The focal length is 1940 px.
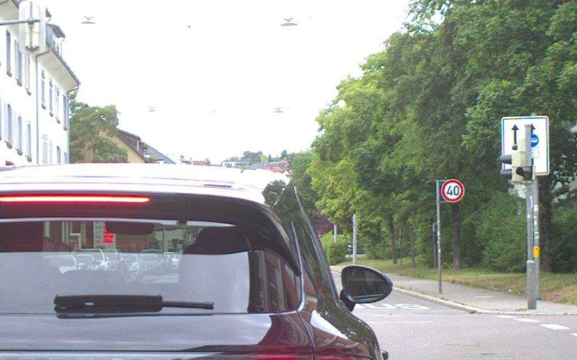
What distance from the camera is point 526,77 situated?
153 feet

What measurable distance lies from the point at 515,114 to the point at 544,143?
25.1 feet

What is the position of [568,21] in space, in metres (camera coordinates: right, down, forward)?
(6.25, -3.52, 43.45)

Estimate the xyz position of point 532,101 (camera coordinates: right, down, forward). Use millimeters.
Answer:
(5516, -1770, 44023)

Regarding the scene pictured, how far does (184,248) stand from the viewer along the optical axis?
5.34 m

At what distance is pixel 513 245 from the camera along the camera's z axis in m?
71.4

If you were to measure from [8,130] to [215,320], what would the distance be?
7258cm

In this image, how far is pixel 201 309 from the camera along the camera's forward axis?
5.36 meters

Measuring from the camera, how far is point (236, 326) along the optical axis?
5241mm

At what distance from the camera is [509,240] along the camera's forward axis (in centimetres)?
7154

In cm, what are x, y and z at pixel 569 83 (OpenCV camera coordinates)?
(616, -211, 4266)

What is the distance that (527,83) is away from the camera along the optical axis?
43.6 meters

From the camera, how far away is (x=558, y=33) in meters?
43.9

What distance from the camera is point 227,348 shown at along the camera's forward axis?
5316 millimetres
